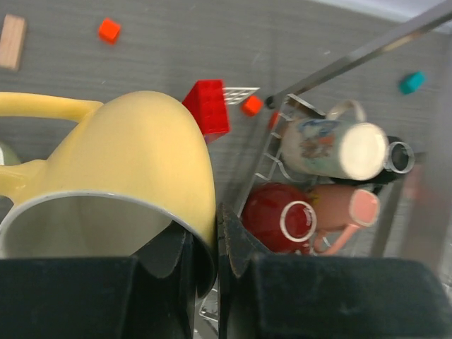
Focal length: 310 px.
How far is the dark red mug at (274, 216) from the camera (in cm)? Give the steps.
True size: about 10.4 cm
Edges: (243, 208), (315, 227)
Size in the image = sqrt((315 - 243)^2 + (227 - 208)^2) = 74 px
Distance from the camera = focal length * true size / size in the image = 310 * 10.4 / 74 = 43.6 cm
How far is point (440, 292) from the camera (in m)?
0.03
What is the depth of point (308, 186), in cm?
56.2
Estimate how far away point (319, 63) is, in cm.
60.8
